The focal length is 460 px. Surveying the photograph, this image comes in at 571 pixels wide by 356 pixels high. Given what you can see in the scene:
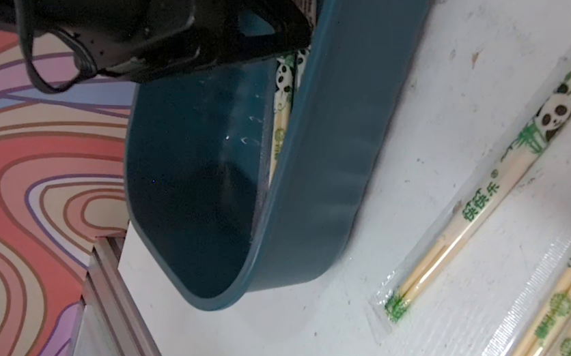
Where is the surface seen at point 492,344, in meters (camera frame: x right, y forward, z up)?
(0.083, 0.168, -0.063)

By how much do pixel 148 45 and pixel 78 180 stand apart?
33.8 centimetres

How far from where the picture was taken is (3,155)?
0.474 m

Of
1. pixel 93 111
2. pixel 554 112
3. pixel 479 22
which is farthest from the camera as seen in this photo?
pixel 93 111

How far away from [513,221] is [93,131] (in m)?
0.425

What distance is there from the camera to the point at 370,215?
0.232 m

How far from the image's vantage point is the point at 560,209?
154mm

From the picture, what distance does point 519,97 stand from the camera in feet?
0.571

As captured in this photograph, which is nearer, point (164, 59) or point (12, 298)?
point (164, 59)

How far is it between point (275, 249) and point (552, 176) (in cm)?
11.8

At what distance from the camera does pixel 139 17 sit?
209 mm

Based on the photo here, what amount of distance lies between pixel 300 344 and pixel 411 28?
0.171 metres

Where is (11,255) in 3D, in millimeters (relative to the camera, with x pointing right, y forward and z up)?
(-251, 511, -73)

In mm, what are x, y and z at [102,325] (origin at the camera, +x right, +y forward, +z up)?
(-172, 503, -139)

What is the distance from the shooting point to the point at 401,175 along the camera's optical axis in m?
0.219

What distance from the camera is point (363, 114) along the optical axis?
0.208m

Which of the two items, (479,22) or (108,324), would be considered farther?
(108,324)

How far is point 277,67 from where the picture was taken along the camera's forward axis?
30.7 centimetres

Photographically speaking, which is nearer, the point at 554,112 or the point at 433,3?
the point at 554,112

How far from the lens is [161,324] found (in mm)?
408

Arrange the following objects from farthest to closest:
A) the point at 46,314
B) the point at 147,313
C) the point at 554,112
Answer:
the point at 46,314 → the point at 147,313 → the point at 554,112

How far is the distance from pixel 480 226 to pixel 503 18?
8.3cm

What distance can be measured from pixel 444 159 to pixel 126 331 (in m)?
0.363
